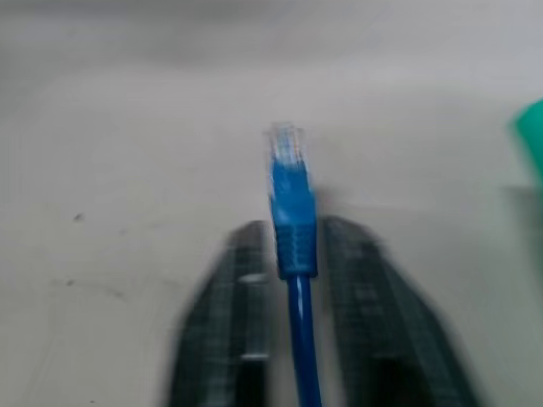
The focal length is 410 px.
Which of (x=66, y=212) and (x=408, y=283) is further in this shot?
(x=66, y=212)

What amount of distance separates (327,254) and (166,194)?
0.179 ft

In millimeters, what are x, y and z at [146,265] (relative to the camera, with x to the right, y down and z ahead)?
(-34, 17, 112)

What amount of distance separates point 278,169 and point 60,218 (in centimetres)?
6.6

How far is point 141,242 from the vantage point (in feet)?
0.377

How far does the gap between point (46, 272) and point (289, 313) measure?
0.067 m

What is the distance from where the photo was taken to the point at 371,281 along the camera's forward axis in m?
0.075

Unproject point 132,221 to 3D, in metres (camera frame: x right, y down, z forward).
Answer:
(-0.040, 0.005, 0.117)

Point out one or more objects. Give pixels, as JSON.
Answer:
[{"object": "blue cable", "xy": [291, 205]}]

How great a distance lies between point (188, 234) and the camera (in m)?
0.116

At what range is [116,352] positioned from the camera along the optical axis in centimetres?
10.1

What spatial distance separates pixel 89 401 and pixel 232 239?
0.050 metres

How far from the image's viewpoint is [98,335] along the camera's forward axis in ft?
0.337

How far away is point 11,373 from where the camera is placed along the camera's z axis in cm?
9.7

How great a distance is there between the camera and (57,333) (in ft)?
0.335

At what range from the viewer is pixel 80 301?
107 mm

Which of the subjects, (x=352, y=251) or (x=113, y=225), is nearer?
(x=352, y=251)
